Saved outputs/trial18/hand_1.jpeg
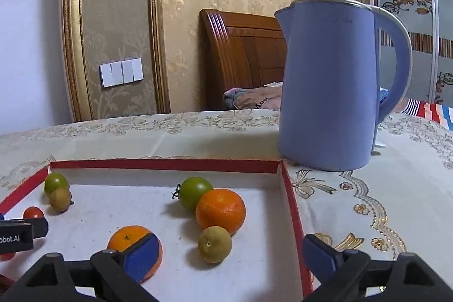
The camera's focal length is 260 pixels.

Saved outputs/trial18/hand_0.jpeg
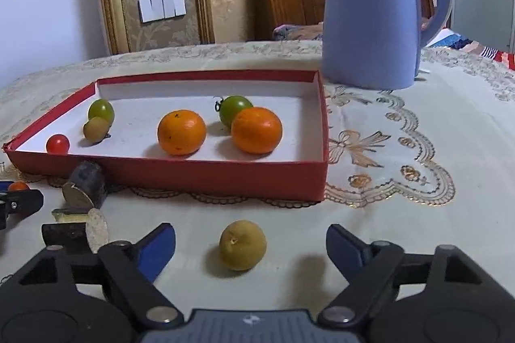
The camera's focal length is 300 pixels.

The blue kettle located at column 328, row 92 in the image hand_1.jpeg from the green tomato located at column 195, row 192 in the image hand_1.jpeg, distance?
approximately 20.5 cm
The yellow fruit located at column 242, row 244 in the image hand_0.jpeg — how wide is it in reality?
approximately 2.6 cm
